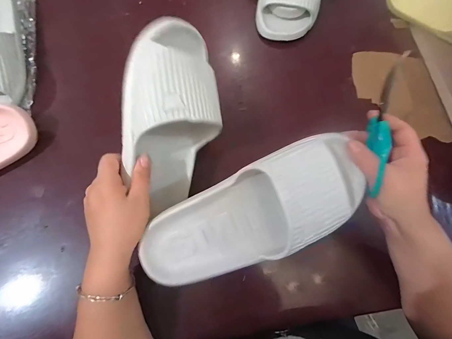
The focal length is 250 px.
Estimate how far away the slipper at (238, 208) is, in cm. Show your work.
Opposite edges: (144, 271), (356, 166)
Physical size parallel to the image plane ≈ 25.4 cm
Size in pixels = √((356 - 144)² + (271 - 166)²) = 237 px
Depth = focal length · physical size / size in pixels = 250 · 25.4 / 237 = 26.8 cm
